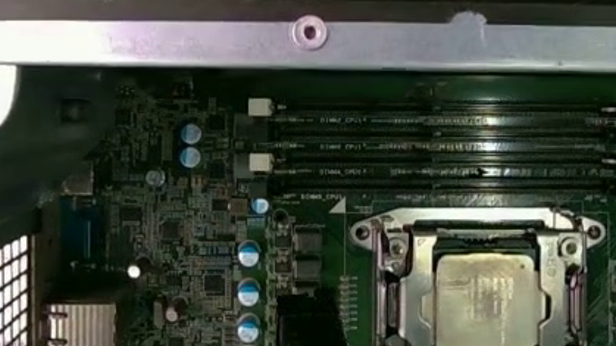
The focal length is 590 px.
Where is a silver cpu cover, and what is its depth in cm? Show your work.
Position in the image: (480, 286)
Edges: (376, 297), (582, 299)
Span in the image = sqrt((582 - 376)^2 + (299 - 297)^2) = 206 px
Real span ≈ 8.1 cm
Distance = focal length * real span / span in the image = 590 * 8.1 / 206 = 23.2 cm
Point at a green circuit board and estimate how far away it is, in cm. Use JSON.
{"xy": [235, 178], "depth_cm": 22.9}
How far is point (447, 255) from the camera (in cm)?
22.4
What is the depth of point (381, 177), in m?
0.23
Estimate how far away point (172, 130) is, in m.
0.23
